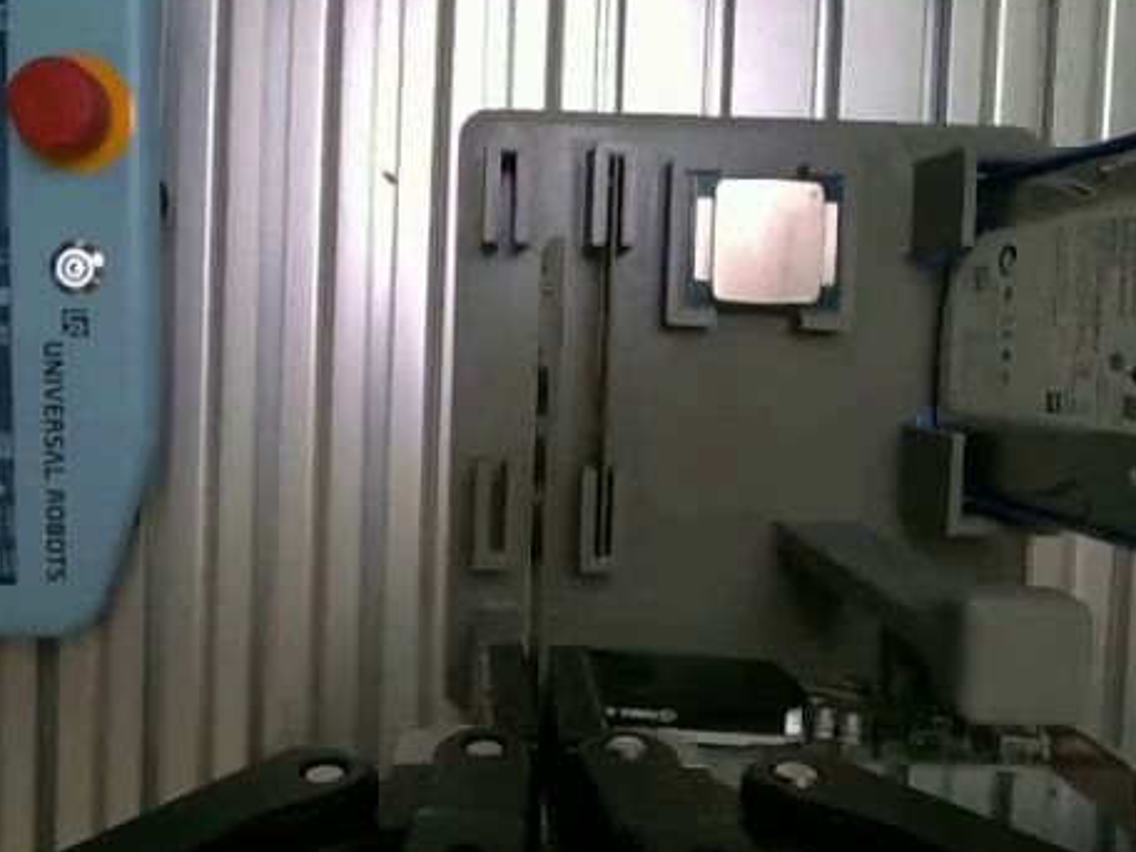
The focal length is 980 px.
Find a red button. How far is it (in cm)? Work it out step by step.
Position in the image: (56, 103)
Edge pixels: (25, 142), (92, 75)
Size in pixels = sqrt((92 - 25)^2 + (142 - 75)^2) = 95 px
Real size: about 2.9 cm
Depth = focal length * real size / size in pixels = 980 * 2.9 / 95 = 29.9 cm
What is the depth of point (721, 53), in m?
0.357
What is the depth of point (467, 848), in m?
0.087
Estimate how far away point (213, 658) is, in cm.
36.1
